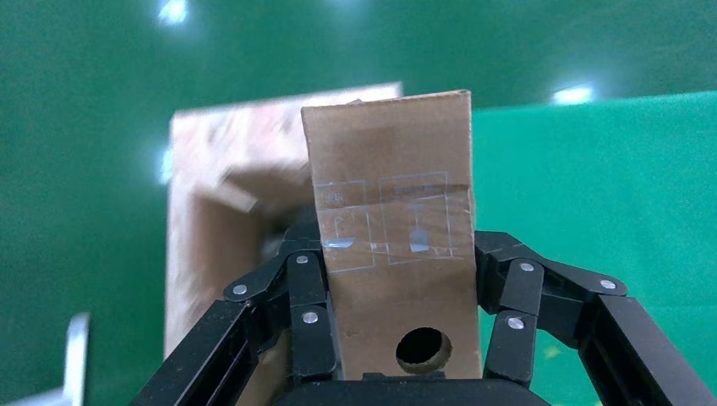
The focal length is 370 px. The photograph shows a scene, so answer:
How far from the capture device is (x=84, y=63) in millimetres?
724

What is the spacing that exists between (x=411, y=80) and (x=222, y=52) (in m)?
0.360

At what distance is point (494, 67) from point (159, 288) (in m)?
0.713

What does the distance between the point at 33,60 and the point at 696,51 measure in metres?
1.220

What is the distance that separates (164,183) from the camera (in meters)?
0.681

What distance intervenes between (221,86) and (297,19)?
0.625 feet

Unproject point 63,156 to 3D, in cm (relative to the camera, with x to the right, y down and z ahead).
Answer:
(-57.6, -10.0, 71.0)

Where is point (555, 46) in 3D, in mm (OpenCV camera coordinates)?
(338, -276, 628)

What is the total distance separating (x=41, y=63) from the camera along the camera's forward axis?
2.409 ft

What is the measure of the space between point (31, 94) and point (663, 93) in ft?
3.824

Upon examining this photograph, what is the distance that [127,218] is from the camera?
681mm

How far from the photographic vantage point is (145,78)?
2.318 feet

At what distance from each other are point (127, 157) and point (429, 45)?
601 mm

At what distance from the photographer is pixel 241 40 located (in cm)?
69.2

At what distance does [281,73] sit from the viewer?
679mm

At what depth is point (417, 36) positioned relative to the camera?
0.656 meters

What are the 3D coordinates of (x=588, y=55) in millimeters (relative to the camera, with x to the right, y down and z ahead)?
(390, -259, 620)

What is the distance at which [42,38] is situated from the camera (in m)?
0.738
